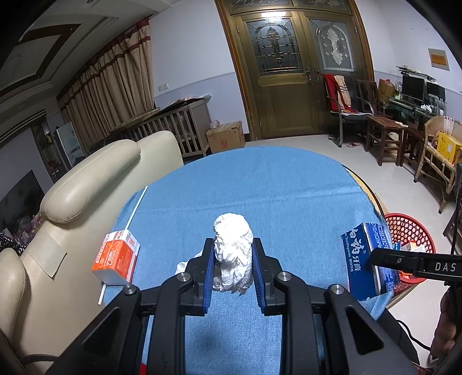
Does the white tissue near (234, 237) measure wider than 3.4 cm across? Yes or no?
No

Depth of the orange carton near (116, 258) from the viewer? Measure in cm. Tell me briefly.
It's 32.1 cm away.

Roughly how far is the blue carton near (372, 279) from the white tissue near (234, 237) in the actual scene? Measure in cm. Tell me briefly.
I get 15.7 cm.

